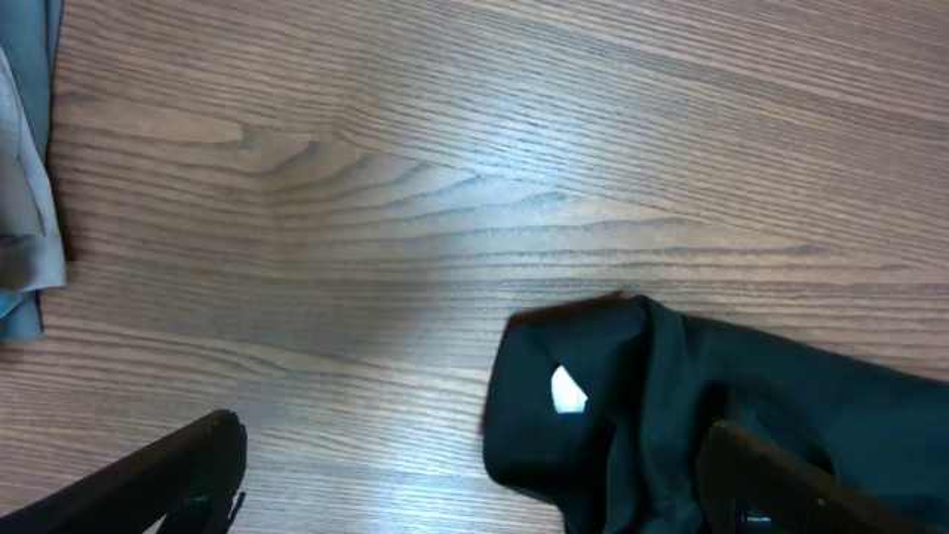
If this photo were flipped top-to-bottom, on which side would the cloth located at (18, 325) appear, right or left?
Left
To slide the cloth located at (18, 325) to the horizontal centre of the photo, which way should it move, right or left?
Right
